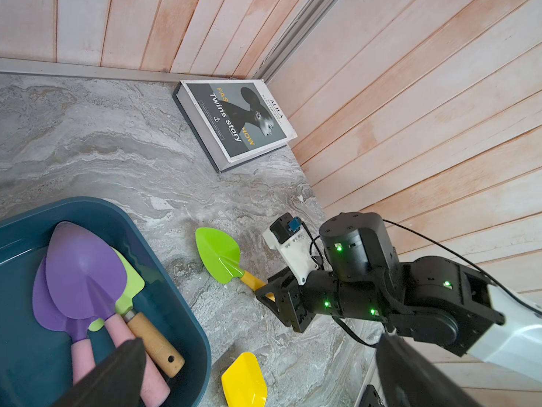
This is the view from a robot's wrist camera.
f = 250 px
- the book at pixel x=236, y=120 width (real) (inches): 7
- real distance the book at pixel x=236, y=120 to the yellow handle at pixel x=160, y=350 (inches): 16
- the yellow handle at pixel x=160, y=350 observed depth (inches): 11
